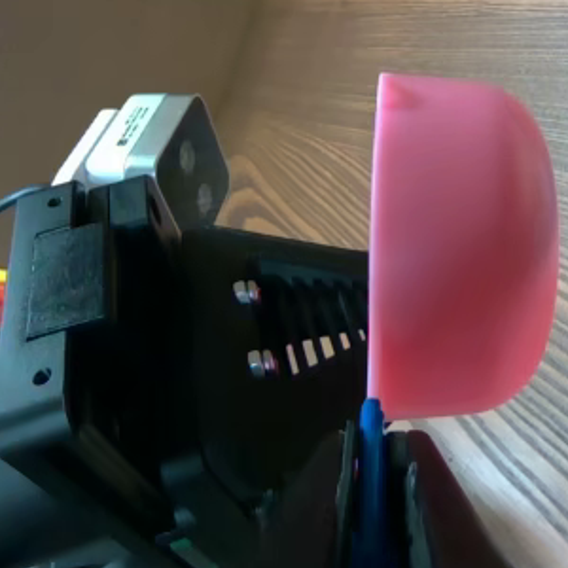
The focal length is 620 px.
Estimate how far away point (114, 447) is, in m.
0.112
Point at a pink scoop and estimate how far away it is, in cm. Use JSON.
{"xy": [464, 218], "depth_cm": 10.9}
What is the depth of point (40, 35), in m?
0.676
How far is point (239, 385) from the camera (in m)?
0.129
